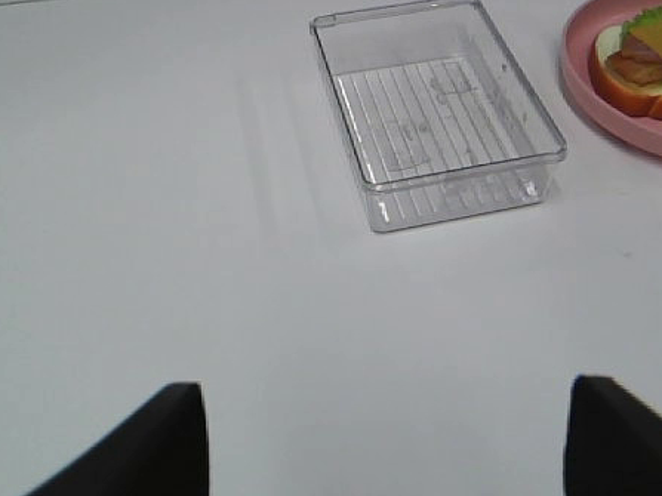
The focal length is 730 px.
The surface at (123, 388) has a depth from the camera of 41.4 centimeters.
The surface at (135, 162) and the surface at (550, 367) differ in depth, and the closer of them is the surface at (550, 367).
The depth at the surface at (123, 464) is 9.2 centimeters.
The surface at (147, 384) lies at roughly 41.5 centimeters from the camera.
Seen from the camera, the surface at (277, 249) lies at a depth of 47.3 centimeters.
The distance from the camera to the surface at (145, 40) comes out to 63.0 centimeters.
